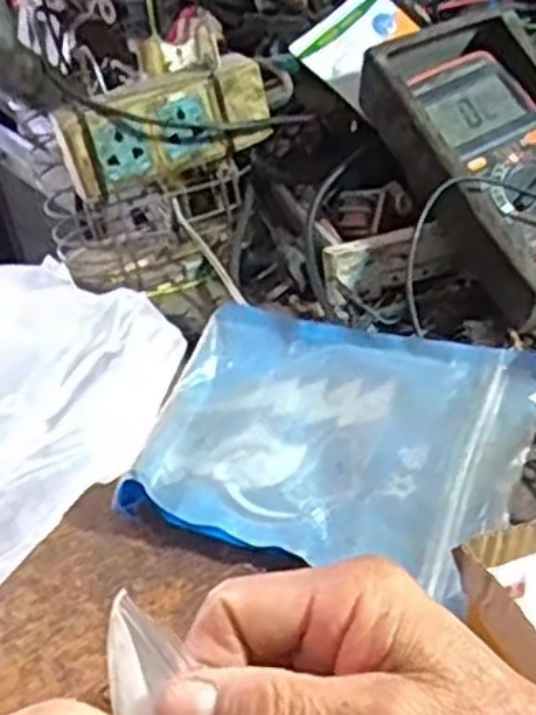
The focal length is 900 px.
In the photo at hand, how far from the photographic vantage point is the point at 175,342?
17.60 inches

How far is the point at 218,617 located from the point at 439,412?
0.243 m

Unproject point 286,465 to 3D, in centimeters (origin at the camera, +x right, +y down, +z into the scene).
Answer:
(1.0, 5.8, 47.4)

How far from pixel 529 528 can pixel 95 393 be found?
0.704ft

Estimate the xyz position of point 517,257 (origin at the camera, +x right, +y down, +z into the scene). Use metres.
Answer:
(0.147, -0.058, 0.528)

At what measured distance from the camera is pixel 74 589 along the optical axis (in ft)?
1.438

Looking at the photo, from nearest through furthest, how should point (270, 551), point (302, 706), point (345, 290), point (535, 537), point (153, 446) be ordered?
point (302, 706) < point (535, 537) < point (270, 551) < point (153, 446) < point (345, 290)

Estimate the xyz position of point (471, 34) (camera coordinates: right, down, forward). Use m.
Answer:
(0.141, -0.221, 0.638)

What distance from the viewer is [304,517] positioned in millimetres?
455

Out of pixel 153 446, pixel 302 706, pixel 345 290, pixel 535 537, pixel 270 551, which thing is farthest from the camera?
pixel 345 290

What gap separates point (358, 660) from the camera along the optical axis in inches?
9.63

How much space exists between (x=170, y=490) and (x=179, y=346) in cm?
7.8

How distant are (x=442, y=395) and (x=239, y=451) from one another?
11.3 centimetres

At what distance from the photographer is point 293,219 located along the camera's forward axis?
67.7 cm

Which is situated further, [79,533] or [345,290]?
[345,290]

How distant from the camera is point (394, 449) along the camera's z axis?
46.8 centimetres

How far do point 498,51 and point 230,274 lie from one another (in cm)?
23.7

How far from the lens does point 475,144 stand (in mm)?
594

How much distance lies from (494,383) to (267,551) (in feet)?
0.492

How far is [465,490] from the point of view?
0.431 m

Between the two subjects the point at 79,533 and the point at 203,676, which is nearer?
the point at 203,676

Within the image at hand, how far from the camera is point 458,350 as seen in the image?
0.491 meters

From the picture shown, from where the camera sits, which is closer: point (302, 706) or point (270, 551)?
point (302, 706)
